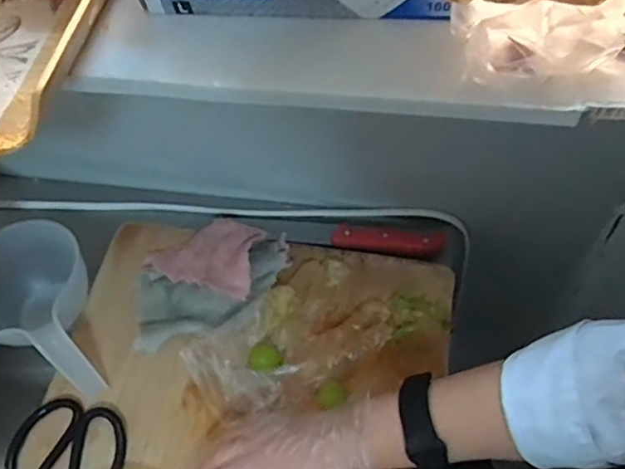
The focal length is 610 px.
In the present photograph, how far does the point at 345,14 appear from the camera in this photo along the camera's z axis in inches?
15.64

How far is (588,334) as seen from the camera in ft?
1.287

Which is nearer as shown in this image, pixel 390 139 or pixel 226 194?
pixel 390 139

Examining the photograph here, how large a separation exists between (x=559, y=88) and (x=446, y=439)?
0.246 metres

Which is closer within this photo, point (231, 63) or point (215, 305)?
point (231, 63)

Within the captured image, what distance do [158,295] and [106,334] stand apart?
6.1 cm

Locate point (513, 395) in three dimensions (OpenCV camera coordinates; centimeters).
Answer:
(13.2, 10.5, 40.3)

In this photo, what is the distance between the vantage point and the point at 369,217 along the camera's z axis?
25.55 inches

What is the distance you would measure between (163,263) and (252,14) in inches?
11.45

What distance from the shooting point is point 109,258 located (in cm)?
62.7

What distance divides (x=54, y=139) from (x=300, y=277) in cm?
32.0

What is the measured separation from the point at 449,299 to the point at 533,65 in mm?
290

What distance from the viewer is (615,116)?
348mm

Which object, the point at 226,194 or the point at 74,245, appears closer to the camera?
the point at 74,245

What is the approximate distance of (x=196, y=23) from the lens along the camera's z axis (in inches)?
16.51

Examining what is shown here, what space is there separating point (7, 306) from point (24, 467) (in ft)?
0.552

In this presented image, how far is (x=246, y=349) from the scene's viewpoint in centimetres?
56.1

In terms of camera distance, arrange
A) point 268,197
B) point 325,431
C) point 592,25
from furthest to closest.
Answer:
point 268,197, point 325,431, point 592,25

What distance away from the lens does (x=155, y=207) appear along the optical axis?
2.288 feet

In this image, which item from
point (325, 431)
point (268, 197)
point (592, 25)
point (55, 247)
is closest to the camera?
point (592, 25)

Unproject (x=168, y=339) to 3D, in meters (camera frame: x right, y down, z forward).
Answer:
(-0.135, 0.098, 0.571)

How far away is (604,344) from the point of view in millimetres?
382

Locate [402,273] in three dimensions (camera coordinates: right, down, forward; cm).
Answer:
(8.8, 3.8, 59.5)
